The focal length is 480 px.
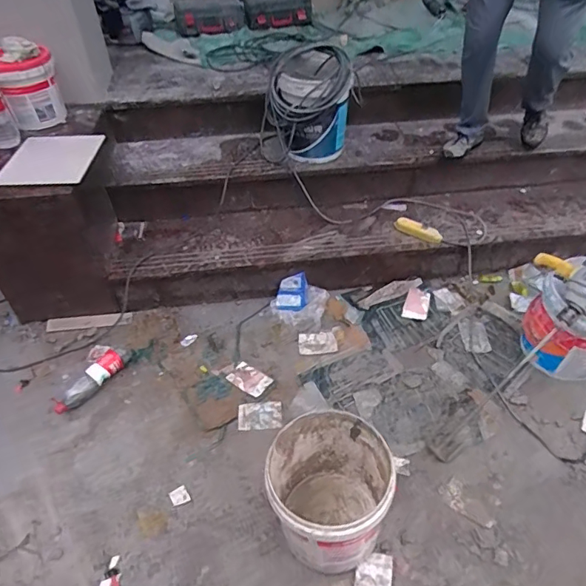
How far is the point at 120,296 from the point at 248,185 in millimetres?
699

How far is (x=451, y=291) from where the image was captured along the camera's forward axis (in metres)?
2.01

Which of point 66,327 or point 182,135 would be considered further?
point 182,135

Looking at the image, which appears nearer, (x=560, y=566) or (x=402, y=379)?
(x=560, y=566)

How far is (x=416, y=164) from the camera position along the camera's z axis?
6.718 ft

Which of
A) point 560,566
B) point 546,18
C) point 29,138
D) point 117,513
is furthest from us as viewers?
point 29,138

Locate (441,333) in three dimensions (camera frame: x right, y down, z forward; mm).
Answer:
(585, 159, 1881)

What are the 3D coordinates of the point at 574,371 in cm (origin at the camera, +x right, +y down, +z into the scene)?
(98.0, 27.4, 166.2)

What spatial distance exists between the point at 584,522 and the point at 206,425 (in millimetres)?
1191

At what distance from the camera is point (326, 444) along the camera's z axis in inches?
54.79

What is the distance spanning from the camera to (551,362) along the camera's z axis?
167.8 centimetres

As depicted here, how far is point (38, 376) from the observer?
1.82 meters

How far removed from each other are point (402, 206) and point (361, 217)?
18.7cm

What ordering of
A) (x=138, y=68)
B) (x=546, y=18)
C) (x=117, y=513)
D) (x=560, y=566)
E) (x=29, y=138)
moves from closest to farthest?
(x=560, y=566)
(x=117, y=513)
(x=546, y=18)
(x=29, y=138)
(x=138, y=68)

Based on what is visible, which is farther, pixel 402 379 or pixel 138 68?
pixel 138 68

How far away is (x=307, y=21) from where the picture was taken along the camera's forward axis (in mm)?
2577

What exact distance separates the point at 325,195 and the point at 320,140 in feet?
0.79

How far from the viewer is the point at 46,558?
4.507ft

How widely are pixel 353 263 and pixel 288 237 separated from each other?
11.54 inches

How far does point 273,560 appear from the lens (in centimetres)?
134.5

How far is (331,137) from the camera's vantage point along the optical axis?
1961mm

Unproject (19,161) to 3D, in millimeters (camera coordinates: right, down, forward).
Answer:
(-970, -466, 1694)

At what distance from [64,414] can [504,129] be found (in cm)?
230.2
